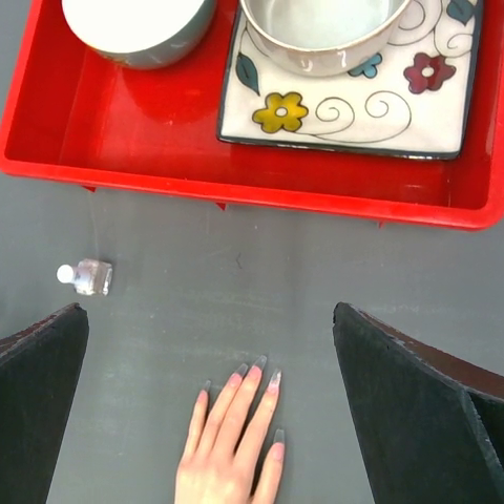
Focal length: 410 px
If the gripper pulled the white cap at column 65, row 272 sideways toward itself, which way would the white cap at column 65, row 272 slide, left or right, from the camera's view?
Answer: Right.
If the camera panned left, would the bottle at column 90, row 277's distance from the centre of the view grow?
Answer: No.
